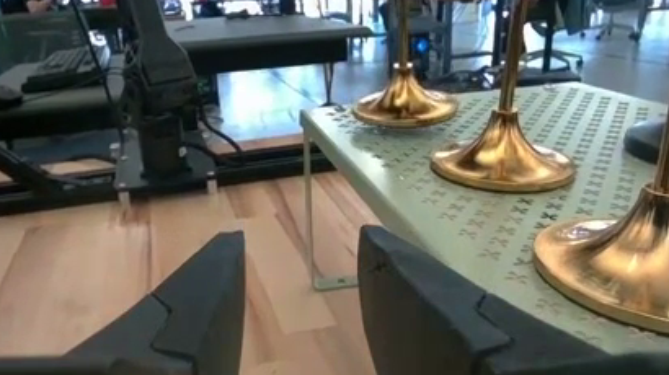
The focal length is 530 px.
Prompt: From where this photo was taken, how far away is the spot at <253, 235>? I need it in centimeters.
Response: That's 53.6 centimeters.

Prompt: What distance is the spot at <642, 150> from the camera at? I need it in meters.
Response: The depth is 0.290 meters.

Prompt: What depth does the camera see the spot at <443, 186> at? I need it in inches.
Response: About 10.3 inches from the camera.

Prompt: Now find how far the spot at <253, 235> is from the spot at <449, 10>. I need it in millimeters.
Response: The distance is about 4777 millimeters.

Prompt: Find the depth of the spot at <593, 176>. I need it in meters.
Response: Looks like 0.271 meters.

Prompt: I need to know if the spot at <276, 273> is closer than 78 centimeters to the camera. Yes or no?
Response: Yes.

